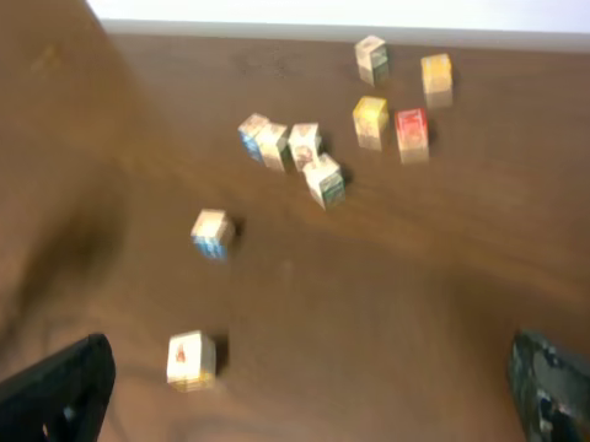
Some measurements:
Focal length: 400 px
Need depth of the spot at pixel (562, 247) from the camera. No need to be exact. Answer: 32 cm
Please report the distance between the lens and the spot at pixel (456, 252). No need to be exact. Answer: 34 cm
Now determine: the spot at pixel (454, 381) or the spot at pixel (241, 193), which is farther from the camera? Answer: the spot at pixel (241, 193)
